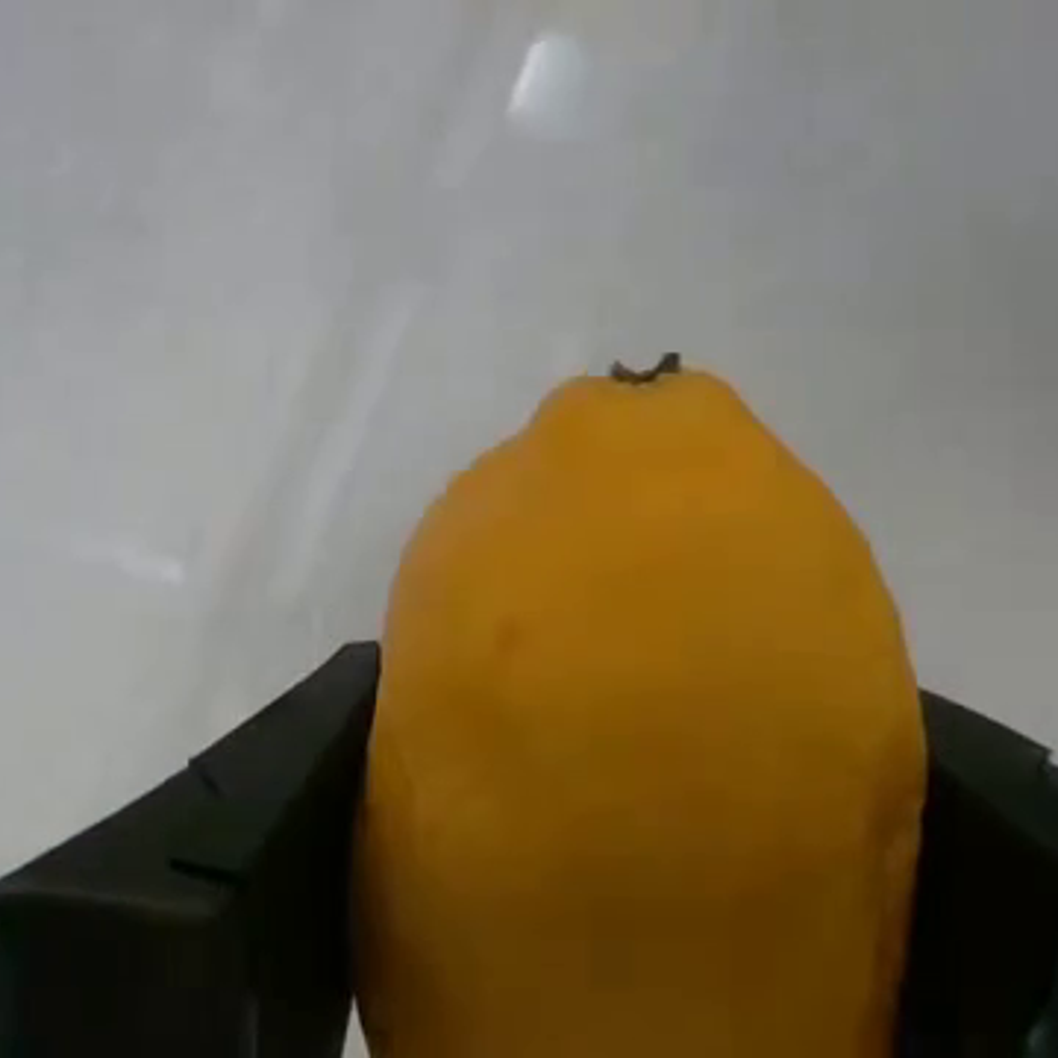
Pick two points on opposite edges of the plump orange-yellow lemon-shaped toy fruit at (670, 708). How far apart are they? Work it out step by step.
Physical span ≈ 4.5 cm
Endpoints: (377, 708), (921, 708)
Apparent span = 921 - 377 = 544 px
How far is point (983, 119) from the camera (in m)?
0.238
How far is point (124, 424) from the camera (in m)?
0.220
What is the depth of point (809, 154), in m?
0.234
